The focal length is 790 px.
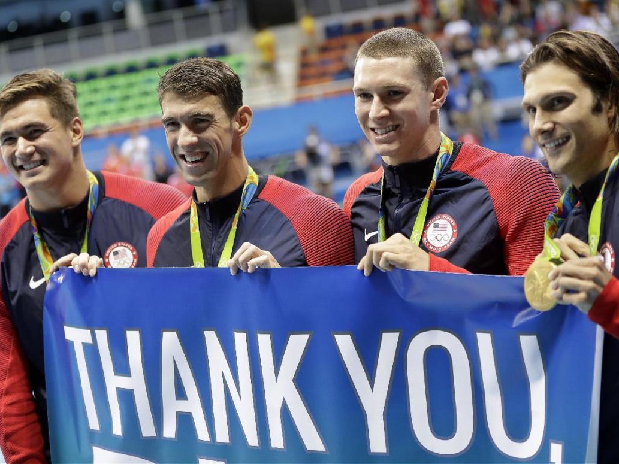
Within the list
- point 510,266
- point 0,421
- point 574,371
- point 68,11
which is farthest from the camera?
point 68,11

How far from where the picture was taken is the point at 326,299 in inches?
103

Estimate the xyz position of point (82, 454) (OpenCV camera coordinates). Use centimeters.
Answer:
(-86, 85, 301)

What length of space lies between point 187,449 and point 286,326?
0.59 m

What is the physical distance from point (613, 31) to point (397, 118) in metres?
15.9

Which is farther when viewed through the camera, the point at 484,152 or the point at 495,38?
the point at 495,38

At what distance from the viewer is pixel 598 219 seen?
6.93ft

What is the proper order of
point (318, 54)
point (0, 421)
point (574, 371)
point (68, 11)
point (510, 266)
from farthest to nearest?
point (68, 11) → point (318, 54) → point (0, 421) → point (510, 266) → point (574, 371)

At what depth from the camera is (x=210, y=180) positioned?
9.68 feet

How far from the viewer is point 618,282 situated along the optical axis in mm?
1880

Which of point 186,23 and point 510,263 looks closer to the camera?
point 510,263

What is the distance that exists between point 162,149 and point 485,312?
16.1 meters

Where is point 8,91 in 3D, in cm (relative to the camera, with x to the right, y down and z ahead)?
(-121, -56, 319)

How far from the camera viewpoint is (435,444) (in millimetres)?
2381

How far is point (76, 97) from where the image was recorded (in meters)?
3.50

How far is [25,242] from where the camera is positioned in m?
3.31

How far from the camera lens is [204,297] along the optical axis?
281 cm

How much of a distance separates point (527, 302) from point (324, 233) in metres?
0.87

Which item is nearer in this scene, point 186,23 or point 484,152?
point 484,152

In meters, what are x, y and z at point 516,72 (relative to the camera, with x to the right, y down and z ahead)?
(4.20, -3.24, 15.93)

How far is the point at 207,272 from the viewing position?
9.23 ft

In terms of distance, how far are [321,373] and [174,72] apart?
1240mm

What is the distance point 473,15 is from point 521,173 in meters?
18.9
